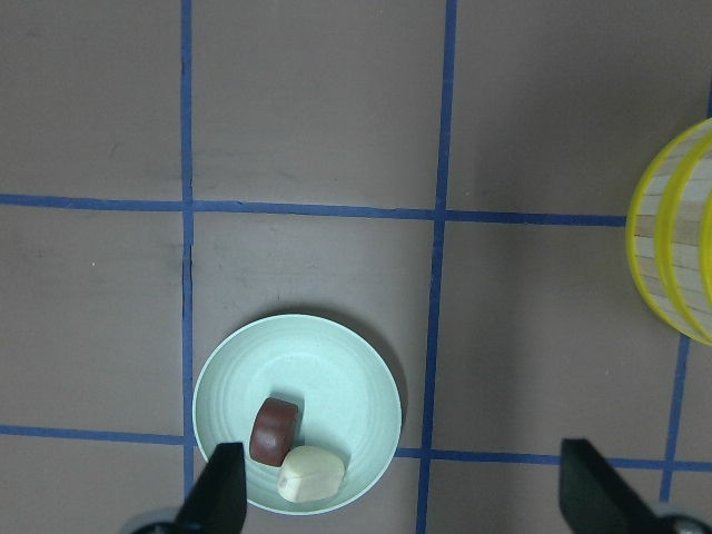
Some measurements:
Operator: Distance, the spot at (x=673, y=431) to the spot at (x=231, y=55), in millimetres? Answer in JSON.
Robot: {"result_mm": 557}
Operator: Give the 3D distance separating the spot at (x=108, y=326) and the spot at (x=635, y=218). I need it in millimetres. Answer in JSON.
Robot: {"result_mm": 510}
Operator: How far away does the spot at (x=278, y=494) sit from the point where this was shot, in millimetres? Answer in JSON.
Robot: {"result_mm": 511}
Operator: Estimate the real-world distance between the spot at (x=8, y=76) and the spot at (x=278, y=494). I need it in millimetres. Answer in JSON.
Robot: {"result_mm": 480}
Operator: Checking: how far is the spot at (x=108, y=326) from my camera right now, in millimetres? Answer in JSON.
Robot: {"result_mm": 512}
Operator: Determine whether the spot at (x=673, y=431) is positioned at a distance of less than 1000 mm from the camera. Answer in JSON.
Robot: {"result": true}
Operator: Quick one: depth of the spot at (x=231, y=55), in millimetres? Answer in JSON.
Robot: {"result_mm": 475}
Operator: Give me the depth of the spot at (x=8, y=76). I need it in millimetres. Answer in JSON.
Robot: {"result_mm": 484}
